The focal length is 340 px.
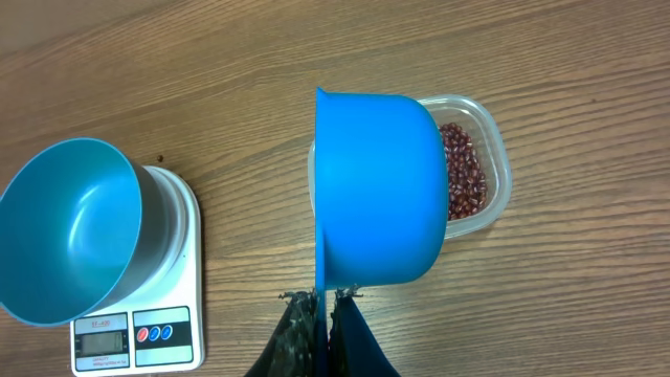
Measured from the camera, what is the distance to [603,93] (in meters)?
0.326

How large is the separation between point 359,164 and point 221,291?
1.050ft

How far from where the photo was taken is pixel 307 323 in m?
0.073

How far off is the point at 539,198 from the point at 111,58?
22.47 inches

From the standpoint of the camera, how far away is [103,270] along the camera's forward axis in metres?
0.351

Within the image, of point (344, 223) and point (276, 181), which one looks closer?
point (344, 223)

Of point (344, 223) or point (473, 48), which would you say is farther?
point (473, 48)

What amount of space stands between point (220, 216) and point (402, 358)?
0.238m

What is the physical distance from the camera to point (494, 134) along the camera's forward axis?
0.878ft

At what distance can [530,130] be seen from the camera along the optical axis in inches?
13.08

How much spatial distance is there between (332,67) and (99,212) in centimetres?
30.6

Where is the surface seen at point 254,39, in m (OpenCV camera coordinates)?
(-0.099, -0.189, 0.434)

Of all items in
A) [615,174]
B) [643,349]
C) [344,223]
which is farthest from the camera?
[615,174]

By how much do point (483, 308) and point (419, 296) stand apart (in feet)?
0.184

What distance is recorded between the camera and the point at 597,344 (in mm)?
279

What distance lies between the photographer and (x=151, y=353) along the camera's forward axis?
13.50 inches

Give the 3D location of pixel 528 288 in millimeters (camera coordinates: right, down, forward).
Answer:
(174, 90, 299)

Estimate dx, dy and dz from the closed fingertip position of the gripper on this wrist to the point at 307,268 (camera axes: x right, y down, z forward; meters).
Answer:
(-0.025, 0.049, 0.252)

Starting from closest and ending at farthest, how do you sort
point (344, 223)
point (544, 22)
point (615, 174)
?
point (344, 223), point (615, 174), point (544, 22)

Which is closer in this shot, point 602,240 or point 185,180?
point 602,240

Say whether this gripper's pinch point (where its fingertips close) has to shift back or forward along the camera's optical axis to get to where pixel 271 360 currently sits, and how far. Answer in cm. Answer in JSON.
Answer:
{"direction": "back", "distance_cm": 3.6}

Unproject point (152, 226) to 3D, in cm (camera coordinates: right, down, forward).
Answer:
(-16.0, 3.6, 30.0)

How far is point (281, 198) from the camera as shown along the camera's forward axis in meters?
0.371

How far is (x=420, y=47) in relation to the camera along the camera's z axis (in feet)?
1.248

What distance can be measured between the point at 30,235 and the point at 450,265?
1.367ft

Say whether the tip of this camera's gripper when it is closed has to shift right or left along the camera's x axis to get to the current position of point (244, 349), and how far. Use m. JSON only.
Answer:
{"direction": "left", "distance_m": 0.088}

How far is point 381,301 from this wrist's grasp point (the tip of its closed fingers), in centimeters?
24.5
